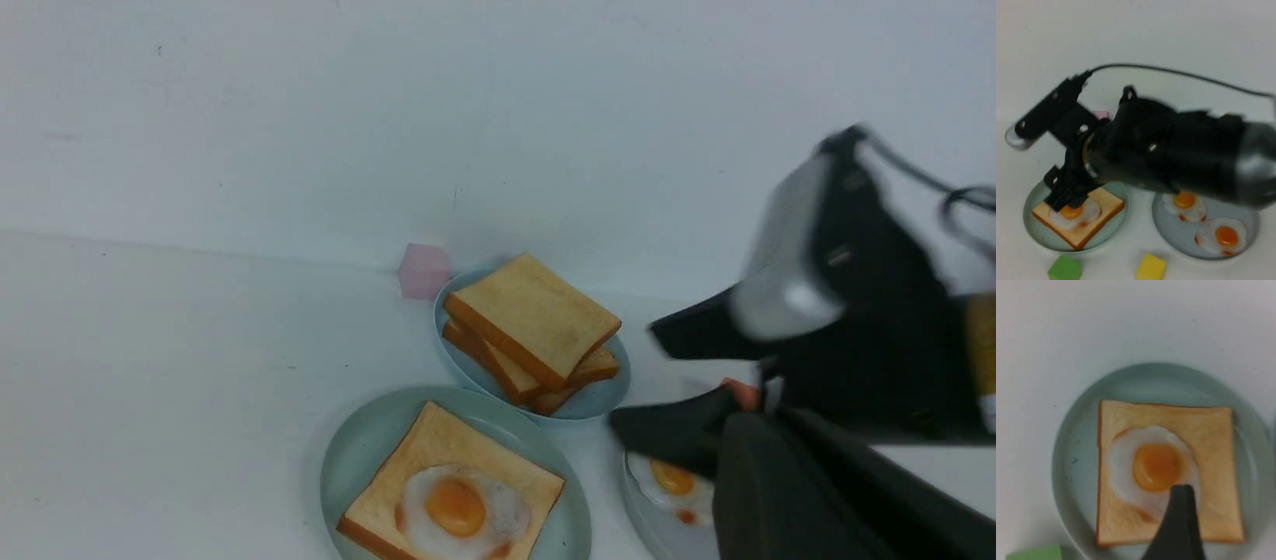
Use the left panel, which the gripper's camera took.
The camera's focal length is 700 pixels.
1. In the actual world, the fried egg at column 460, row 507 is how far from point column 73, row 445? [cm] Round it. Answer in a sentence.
The distance is about 23 cm.
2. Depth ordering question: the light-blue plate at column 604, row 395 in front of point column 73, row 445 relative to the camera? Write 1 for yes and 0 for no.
0
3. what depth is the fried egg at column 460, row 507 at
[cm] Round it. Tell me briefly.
About 42 cm.
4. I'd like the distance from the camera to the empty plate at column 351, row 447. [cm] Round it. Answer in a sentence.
I'd estimate 48 cm.
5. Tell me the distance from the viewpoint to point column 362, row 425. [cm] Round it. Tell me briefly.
49 cm or so.
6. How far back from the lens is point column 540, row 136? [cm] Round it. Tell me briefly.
About 60 cm.
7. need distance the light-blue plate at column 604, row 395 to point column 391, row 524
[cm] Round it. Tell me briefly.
approx 27 cm
